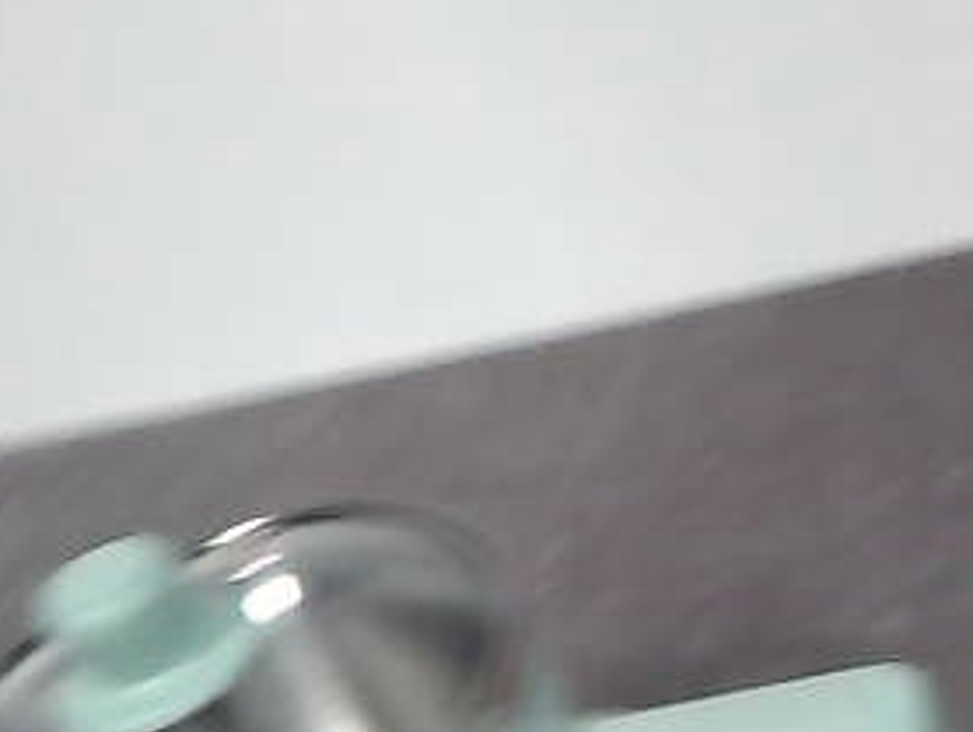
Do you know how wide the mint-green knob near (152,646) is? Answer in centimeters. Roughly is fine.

Roughly 4cm

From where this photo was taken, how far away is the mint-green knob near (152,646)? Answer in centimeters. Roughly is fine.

Roughly 34cm

